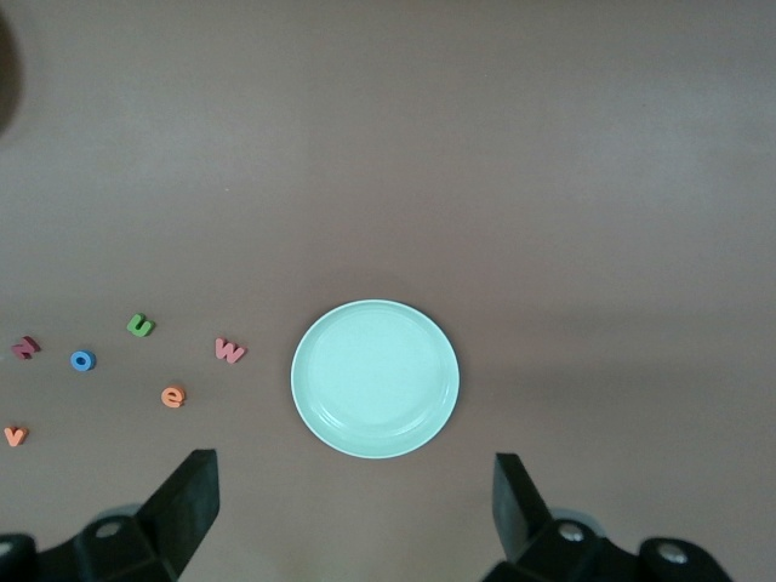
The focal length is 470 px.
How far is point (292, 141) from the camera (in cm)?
53.1
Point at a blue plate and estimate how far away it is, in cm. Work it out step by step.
Position in the image: (376, 366)
Endpoints: (291, 378), (458, 378)
Size in pixels = 458 − 291 = 167 px
Physical size ≈ 19.8 cm
Distance from the camera = focal length × physical size / size in pixels = 470 × 19.8 / 167 = 55.7 cm
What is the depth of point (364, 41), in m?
0.512
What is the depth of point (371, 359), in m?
0.570
